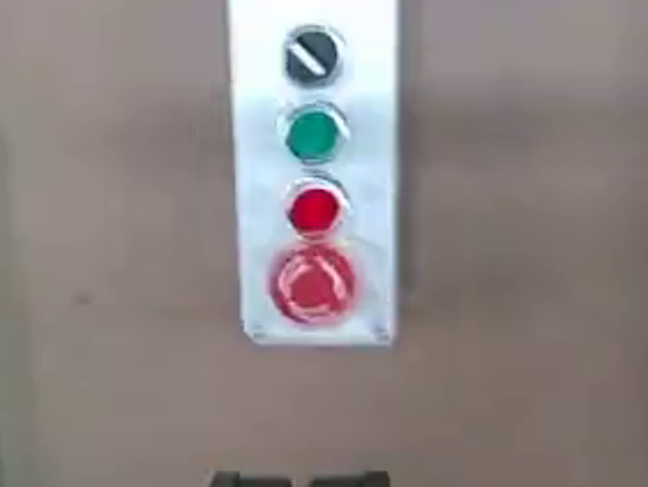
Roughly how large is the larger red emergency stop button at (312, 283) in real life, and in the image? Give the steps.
Actual span ≈ 3.8 cm
Edge pixels: (270, 283), (356, 283)
Span in the image = 356 - 270 = 86 px
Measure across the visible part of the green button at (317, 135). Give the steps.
Actual span ≈ 2.6 cm
Edge pixels: (284, 135), (344, 135)
Span in the image = 344 - 284 = 60 px
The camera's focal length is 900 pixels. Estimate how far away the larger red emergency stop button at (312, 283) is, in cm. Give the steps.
Distance = focal length · actual span / span in the image = 900 · 3.8 / 86 = 39.8 cm
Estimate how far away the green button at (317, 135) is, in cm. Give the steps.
Distance = focal length · actual span / span in the image = 900 · 2.6 / 60 = 39.0 cm
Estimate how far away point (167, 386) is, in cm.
50.9
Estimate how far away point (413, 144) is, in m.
0.463
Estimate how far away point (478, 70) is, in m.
0.451
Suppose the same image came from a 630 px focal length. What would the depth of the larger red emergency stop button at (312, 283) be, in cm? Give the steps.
Distance = focal length · actual span / span in the image = 630 · 3.8 / 86 = 27.8 cm
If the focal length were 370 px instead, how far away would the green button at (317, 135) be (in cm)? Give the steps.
Distance = focal length · actual span / span in the image = 370 · 2.6 / 60 = 16.0 cm
